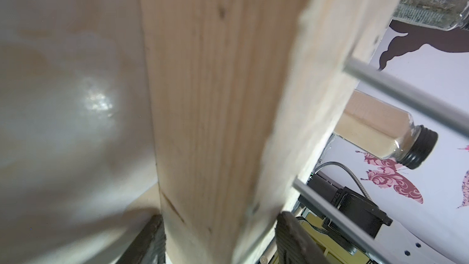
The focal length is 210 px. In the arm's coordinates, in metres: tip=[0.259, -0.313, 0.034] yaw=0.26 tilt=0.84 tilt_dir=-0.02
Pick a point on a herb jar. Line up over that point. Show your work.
Herb jar: at (438, 5)
Going straight down, the gripper lands at: (186, 194)
Error right in the picture ≈ 0.418 m
Error up in the picture ≈ 0.018 m
Picture right, in the arm's axes = (cos(yaw), sin(yaw)) = (cos(0.26), sin(0.26)) = (0.966, 0.257)
Picture up, in the arm's axes = (-sin(yaw), cos(yaw)) = (-0.257, 0.966)
Move = error right × picture right + error up × picture up = 0.418 × (0.966, 0.257) + 0.018 × (-0.257, 0.966) = (0.399, 0.125) m
Target = tip + move = (0.259, -0.313) + (0.399, 0.125) = (0.658, -0.188) m
Distance to move = √(0.399² + 0.125²) = 0.418 m
Lined up before the move (within 0.02 m)? 0.418 ≥ 0.02, so no
